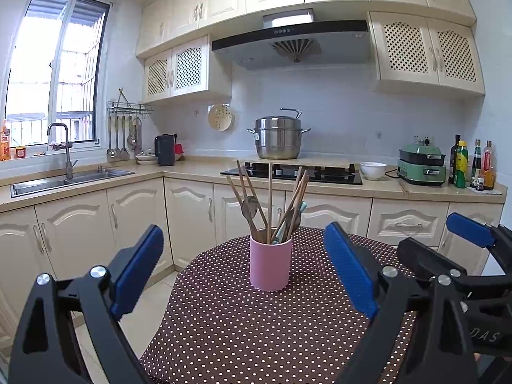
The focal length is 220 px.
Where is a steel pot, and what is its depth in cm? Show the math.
Location: (278, 137)
Edges: (255, 142), (306, 132)
Span in pixels = sqrt((306 - 255)^2 + (142 - 132)^2) = 52 px
Real span ≈ 31.0 cm
Depth = focal length * real span / span in pixels = 220 * 31.0 / 52 = 131.2 cm
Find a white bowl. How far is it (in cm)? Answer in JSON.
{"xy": [373, 171], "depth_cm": 94.7}
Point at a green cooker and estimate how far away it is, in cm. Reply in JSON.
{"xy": [422, 167], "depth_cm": 77.6}
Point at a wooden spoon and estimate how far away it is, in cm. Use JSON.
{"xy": [249, 206], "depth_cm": 41.1}
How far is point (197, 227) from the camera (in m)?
1.285
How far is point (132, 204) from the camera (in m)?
1.143
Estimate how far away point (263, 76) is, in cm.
156.3
